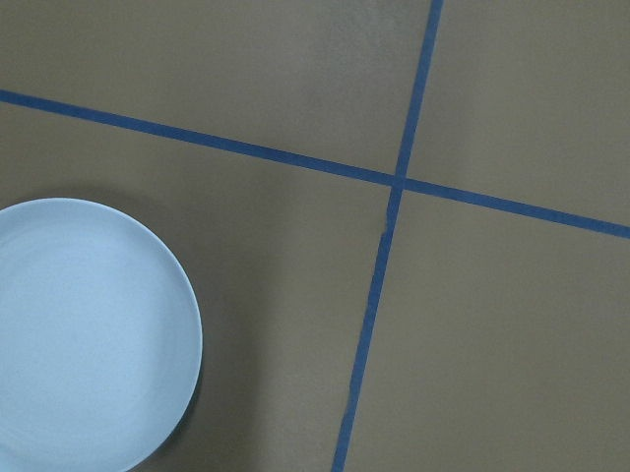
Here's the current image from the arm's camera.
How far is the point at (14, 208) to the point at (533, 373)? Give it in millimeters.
455mm
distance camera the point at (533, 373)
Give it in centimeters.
39.3cm
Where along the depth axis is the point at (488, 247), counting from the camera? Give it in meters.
0.396m
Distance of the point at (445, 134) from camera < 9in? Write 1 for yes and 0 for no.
0
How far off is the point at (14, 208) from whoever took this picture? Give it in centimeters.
36.7cm
